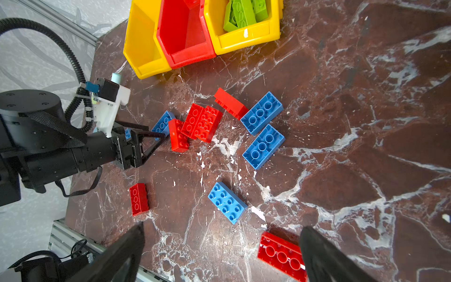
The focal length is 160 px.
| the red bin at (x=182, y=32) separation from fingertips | 43.0 cm |
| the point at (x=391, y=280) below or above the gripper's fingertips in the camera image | below |
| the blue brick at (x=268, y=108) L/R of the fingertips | right |
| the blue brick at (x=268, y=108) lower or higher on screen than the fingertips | higher |
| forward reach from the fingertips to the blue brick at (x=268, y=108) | 20.0 cm |
